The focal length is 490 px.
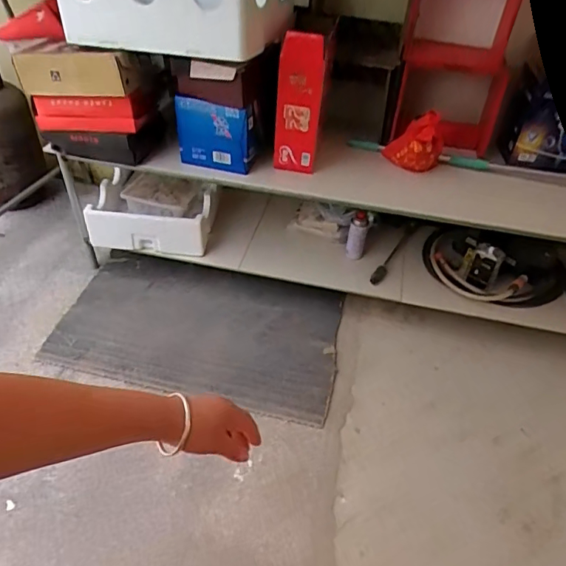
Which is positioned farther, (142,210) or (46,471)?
(142,210)

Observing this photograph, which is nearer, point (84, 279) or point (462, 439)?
point (462, 439)

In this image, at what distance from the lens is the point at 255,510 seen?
1.341 metres

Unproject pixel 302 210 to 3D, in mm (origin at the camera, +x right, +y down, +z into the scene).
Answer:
(80, -294, 1996)

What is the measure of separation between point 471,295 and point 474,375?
0.305 m

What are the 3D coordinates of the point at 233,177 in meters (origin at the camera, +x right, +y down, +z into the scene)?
(-0.169, -0.357, 1.657)

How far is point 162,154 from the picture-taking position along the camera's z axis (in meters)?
1.624

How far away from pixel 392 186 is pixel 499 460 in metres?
0.975

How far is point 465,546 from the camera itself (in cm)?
131.1

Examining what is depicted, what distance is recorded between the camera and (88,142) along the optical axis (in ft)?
5.073

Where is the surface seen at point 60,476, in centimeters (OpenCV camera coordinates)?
(-61.6, 53.4, 135.1)

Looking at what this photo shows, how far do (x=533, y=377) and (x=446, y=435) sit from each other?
0.400 m

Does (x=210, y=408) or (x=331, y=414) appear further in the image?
(x=331, y=414)

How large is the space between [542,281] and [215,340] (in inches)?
47.81

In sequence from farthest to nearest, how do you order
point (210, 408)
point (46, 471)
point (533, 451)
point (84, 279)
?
point (84, 279), point (533, 451), point (46, 471), point (210, 408)

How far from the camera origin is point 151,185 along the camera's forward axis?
1.893 metres

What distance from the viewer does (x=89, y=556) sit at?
1.233 m

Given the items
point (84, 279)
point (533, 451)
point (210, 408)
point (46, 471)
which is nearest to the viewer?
point (210, 408)

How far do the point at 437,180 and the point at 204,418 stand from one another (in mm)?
1528

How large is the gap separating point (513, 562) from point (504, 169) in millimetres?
1286

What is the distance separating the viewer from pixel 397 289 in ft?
6.004

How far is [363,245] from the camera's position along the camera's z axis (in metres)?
1.950

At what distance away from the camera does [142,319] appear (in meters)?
1.670
